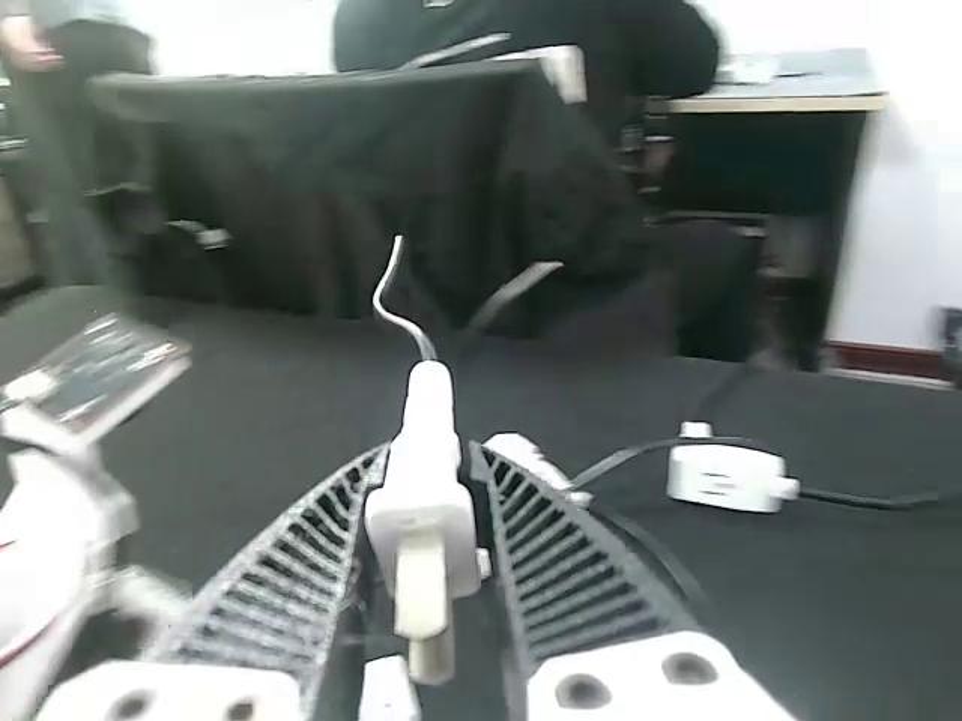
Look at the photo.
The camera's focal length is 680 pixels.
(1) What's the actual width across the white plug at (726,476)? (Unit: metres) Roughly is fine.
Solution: Around 0.03 m
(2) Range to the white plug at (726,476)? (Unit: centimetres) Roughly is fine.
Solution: Around 35 cm
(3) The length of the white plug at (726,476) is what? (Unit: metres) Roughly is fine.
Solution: Around 0.07 m
